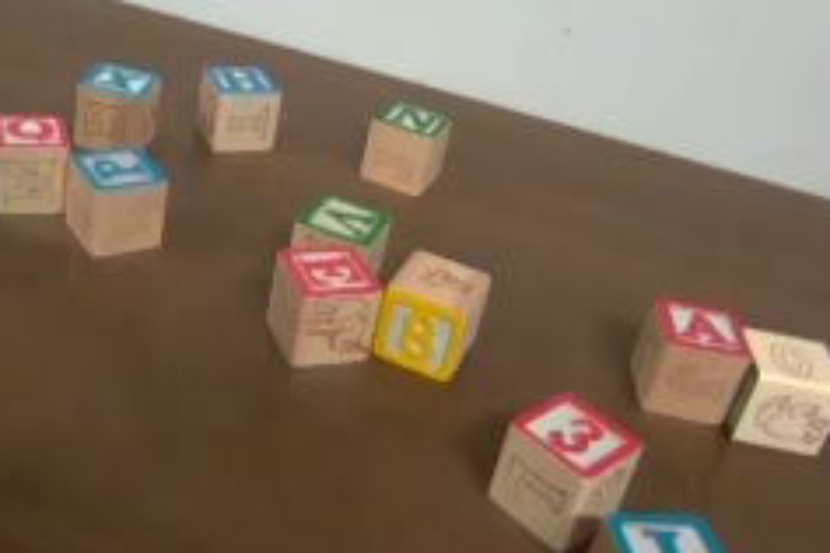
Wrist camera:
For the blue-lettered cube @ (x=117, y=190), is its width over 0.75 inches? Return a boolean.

true

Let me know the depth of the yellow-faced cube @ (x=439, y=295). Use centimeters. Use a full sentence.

From where the picture was taken, the yellow-faced cube @ (x=439, y=295) is about 40.0 centimeters away.

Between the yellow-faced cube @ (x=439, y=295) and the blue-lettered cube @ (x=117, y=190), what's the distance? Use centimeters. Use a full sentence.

In the real scene, the yellow-faced cube @ (x=439, y=295) and the blue-lettered cube @ (x=117, y=190) are separated by 12.8 centimeters, point to point.

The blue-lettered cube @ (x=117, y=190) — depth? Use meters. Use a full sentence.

The camera sees the blue-lettered cube @ (x=117, y=190) at a depth of 0.435 meters.

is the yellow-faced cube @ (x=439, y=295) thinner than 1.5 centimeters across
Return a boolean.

false

